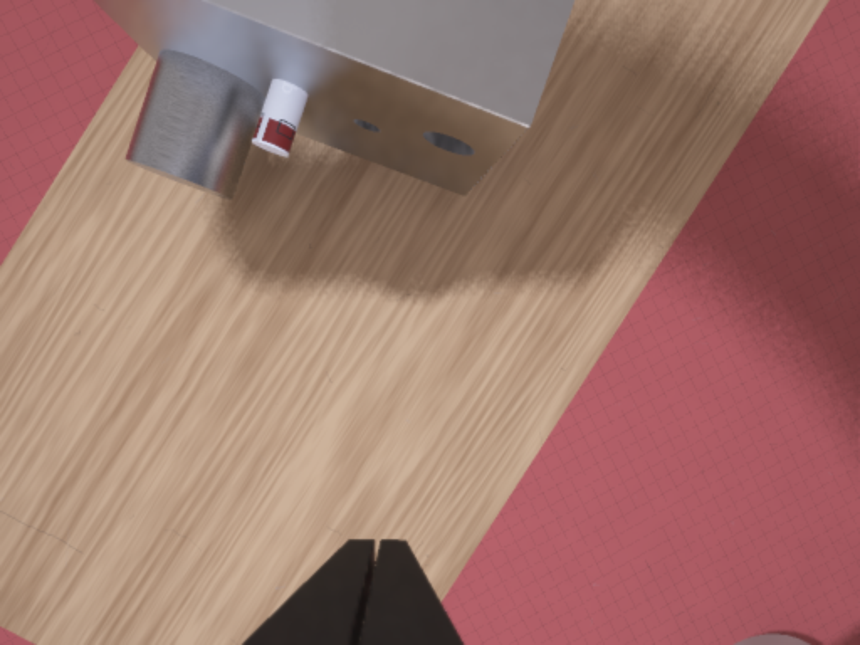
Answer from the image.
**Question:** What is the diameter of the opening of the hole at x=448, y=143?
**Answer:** around 20 mm

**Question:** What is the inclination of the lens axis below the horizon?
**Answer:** around 84°

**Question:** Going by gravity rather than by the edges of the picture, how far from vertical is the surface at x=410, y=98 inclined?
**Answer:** around 0°

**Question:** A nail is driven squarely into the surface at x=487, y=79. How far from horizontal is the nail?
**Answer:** around 90°

